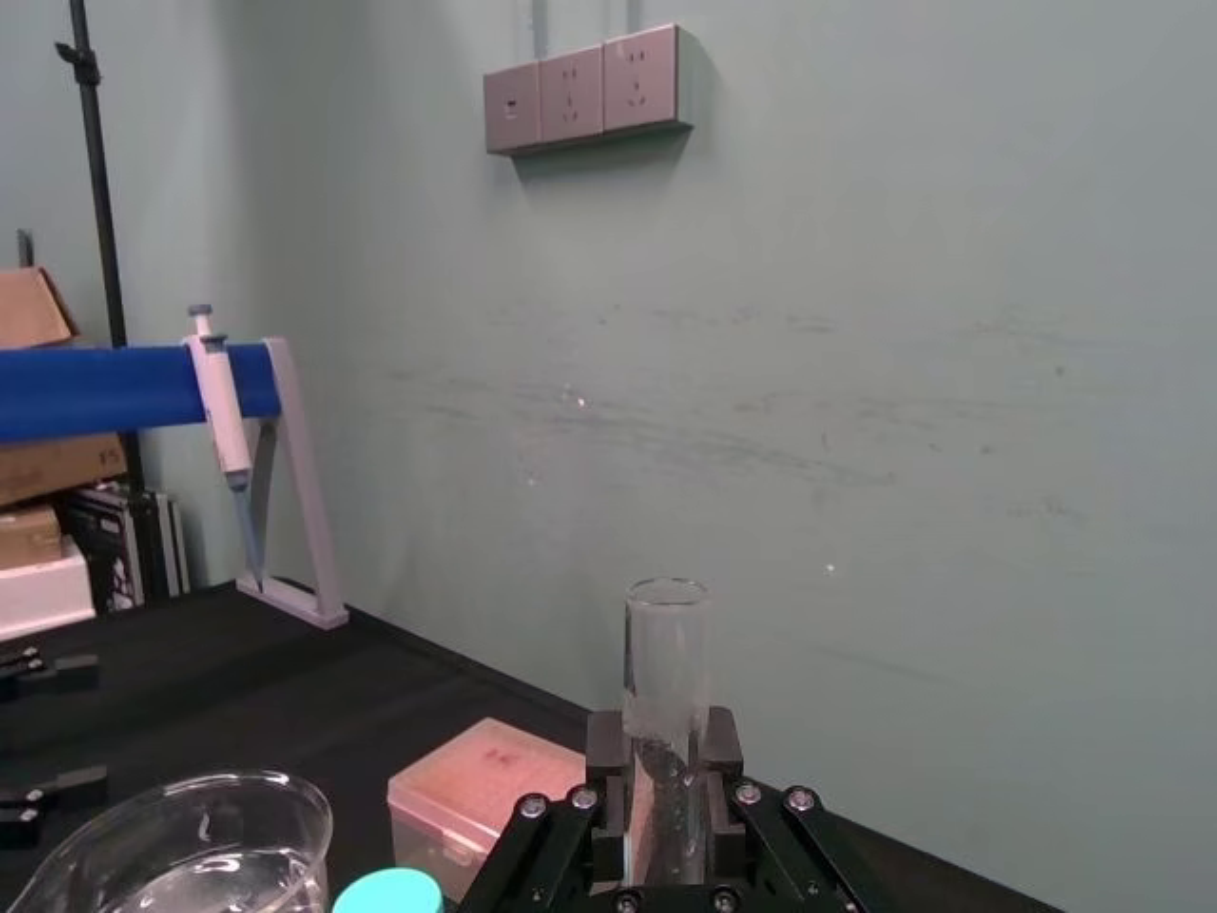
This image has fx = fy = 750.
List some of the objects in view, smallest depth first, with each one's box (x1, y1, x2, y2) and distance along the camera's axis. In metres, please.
clear glass beaker: [8, 770, 333, 913], 0.299 m
pink plastic box: [388, 719, 584, 902], 0.390 m
white pipette: [183, 304, 264, 590], 0.632 m
pipette stand: [238, 337, 348, 630], 0.727 m
pink wall socket: [603, 25, 692, 131], 0.733 m
pink wall socket: [540, 46, 603, 143], 0.789 m
pink wall socket: [483, 63, 542, 154], 0.839 m
white box: [0, 538, 95, 641], 1.461 m
cardboard box: [0, 506, 63, 569], 1.494 m
cardboard box: [0, 268, 126, 506], 1.511 m

